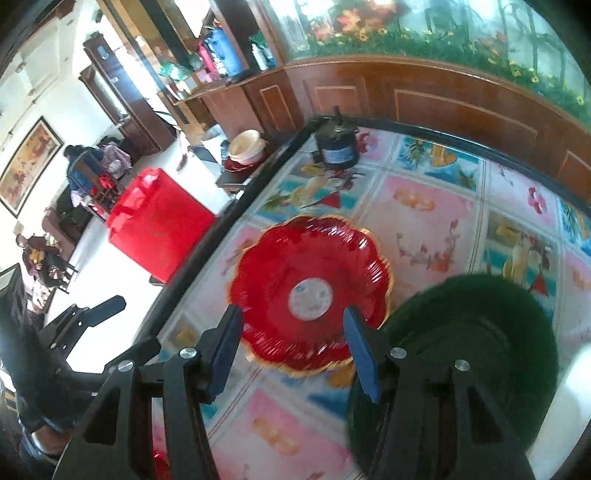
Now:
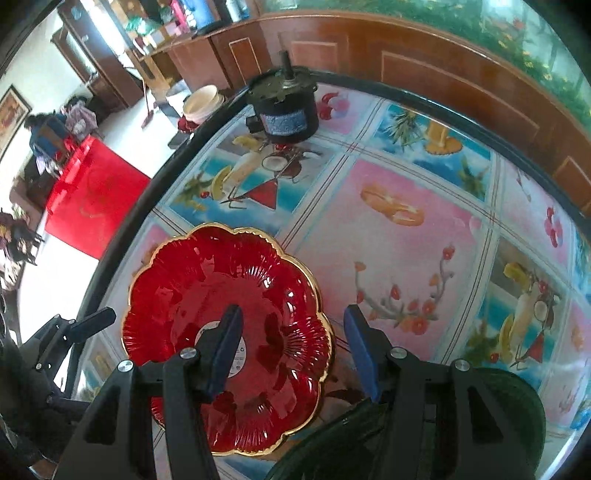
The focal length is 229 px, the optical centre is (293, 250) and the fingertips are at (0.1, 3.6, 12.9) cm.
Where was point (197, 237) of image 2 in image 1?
[293, 224]
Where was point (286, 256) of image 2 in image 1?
[357, 228]
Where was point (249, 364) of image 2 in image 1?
[335, 302]
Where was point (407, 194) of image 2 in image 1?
[422, 193]
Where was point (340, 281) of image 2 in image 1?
[388, 245]
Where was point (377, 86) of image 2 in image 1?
[395, 125]
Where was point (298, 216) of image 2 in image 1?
[356, 211]
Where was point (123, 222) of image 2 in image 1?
[211, 226]
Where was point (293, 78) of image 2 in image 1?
[342, 124]
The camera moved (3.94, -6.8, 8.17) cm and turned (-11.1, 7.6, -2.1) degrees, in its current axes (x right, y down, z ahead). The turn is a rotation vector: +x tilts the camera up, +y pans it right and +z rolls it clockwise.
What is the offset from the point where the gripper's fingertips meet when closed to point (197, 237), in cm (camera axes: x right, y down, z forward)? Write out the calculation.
Match in image 1: (293, 224)
Lens distortion: too large to triangulate
Depth by eye ≈ 15.7 cm
Right of the camera ≈ -7.0 cm
Down from the camera ≈ -1.0 cm
From the fingertips = (right, down, depth) - fingertips = (-7.0, -1.0, 15.7) - (0.1, 3.6, 12.9) = (-7.1, -4.6, 2.8) cm
Between the fingers? no
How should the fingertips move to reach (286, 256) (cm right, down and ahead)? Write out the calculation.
Match in image 1: (357, 228)
Lens distortion: small
Without the rotation = (357, 228) rotated by (11.1, -7.6, 2.1) degrees = (328, 185)
Parallax in y = 185 - 256 = -71 px
Pixels from centre = 185 - 250 = -65 px
Depth = (focal length × move down - pixels from centre × move ahead) / parallax = (229 × (-6.8) - (-65) × 8.17) / (-71) = (-1557.2 - (-531.05)) / (-71) = -1026.15 / (-71) = 14.5 cm
Right of the camera = (x - centre x) × depth / focal length = (286 - 293) × 14.5 / 229 = -0.4 cm
Down from the camera = (y - centre y) × depth / focal length = (256 - 250) × 14.5 / 229 = 0.4 cm
From the fingertips = (right, down, depth) - fingertips = (-0.4, 0.4, 14.5) - (0.1, 3.6, 12.9) = (-0.5, -3.2, 1.6) cm
Between the fingers? no
